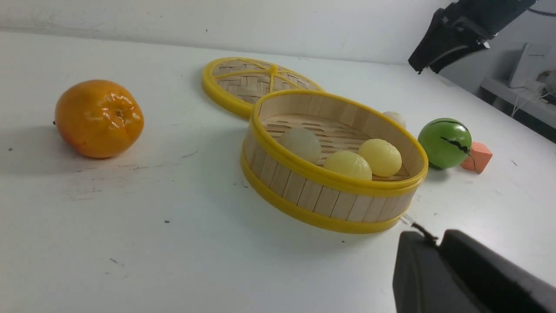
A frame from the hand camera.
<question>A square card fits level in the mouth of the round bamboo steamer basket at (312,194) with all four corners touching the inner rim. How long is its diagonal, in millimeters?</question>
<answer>216</answer>
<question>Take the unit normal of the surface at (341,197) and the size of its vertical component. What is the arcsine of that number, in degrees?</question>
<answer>2</answer>
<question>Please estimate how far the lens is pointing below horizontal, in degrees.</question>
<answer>30</answer>
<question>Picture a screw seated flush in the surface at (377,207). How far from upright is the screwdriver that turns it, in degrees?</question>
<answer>89</answer>
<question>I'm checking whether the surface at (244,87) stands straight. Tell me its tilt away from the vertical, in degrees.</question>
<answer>78</answer>
